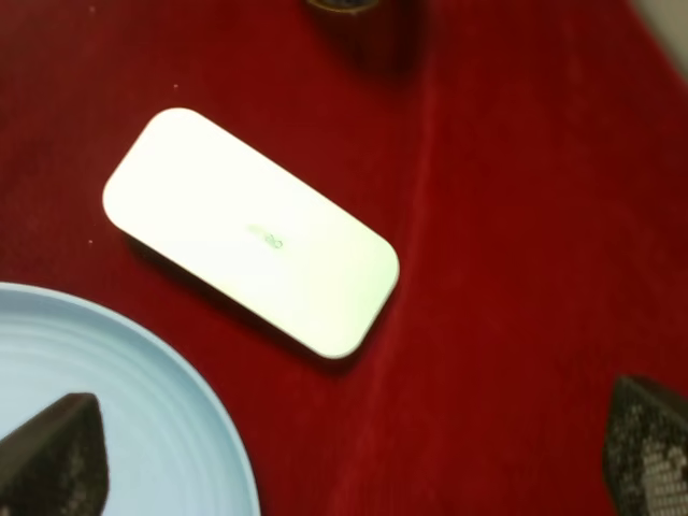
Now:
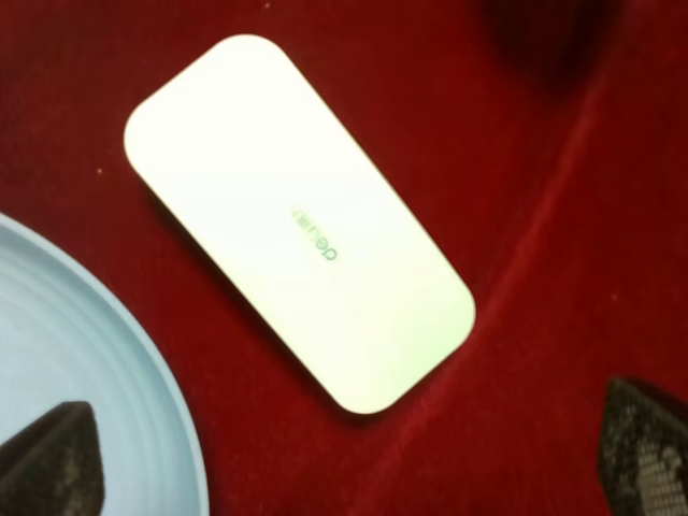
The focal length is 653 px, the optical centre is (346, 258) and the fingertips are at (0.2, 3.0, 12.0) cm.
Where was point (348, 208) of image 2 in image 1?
[282, 208]
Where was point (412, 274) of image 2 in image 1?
[342, 241]
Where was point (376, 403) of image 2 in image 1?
[345, 343]
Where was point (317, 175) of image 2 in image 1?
[252, 192]
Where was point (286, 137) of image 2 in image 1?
[222, 172]
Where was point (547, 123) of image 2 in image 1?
[403, 108]
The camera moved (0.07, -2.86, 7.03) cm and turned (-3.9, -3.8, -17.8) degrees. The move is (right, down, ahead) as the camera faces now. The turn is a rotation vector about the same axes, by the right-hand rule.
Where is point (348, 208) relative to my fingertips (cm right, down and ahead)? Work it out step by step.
Same point in image 1: (282, 208)
Lens distortion: small
Corrected for the turn = (282, 208) rotated by (3.9, 3.8, 17.8) degrees = (350, 153)
Disparity in y = 153 − 208 = -55 px
Pixels from centre = 153 − 258 = -105 px
Depth = (focal length × move down − pixels from centre × move ahead) / disparity = (653 × (-2.86) − (-105) × 7.03) / (-55) = (-1867.58 − (-738.15)) / (-55) = -1129.43 / (-55) = 20.5 cm
Right of the camera = (x − centre x) × depth / focal length = (348 − 346) × 20.5 / 653 = 0.1 cm
Down from the camera = (y − centre y) × depth / focal length = (208 − 258) × 20.5 / 653 = -1.6 cm
Offset = (right, down, depth) − fingertips = (0.1, -1.6, 20.5) − (0.2, 3.0, 12.0) = (-0.1, -4.6, 8.5) cm
Would closing now pinch that exact spot? no
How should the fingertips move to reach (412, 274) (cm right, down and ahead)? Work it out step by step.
Same point in image 1: (342, 241)
Lens distortion: small
Corrected for the turn = (342, 241) rotated by (3.9, 3.8, 17.8) degrees = (397, 203)
Disparity in y = 203 − 274 = -71 px
Pixels from centre = 203 − 258 = -55 px
Depth = (focal length × move down − pixels from centre × move ahead) / disparity = (653 × (-2.86) − (-55) × 7.03) / (-71) = (-1867.58 − (-386.65)) / (-71) = -1480.93 / (-71) = 20.9 cm
Right of the camera = (x − centre x) × depth / focal length = (412 − 346) × 20.9 / 653 = 2.1 cm
Down from the camera = (y − centre y) × depth / focal length = (274 − 258) × 20.9 / 653 = 0.5 cm
Offset = (right, down, depth) − fingertips = (2.1, 0.5, 20.9) − (0.2, 3.0, 12.0) = (1.9, -2.5, 8.9) cm
Would closing now pinch that exact spot? no
